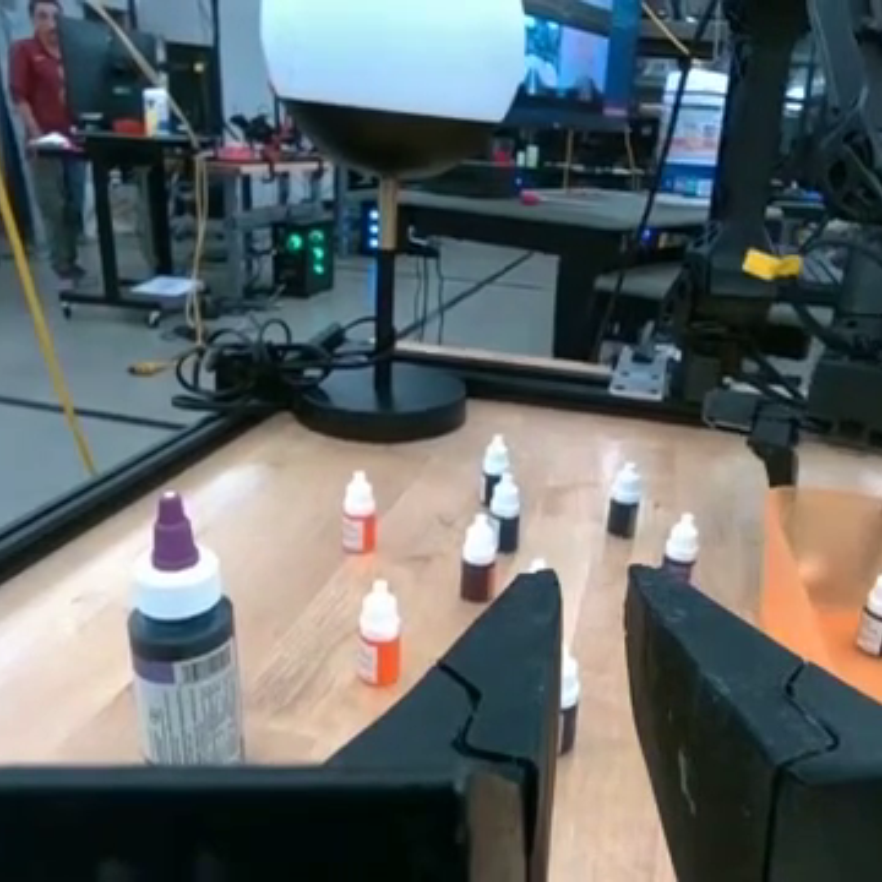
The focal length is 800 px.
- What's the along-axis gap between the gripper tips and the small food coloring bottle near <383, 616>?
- approx. 0.216 m
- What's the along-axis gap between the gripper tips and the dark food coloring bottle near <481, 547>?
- approx. 0.284 m
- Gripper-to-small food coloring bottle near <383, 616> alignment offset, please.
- left: 0.069 m; down: 0.139 m
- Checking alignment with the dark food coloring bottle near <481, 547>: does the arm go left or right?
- left
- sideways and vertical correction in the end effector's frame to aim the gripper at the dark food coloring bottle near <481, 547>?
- left: 0.027 m; down: 0.138 m
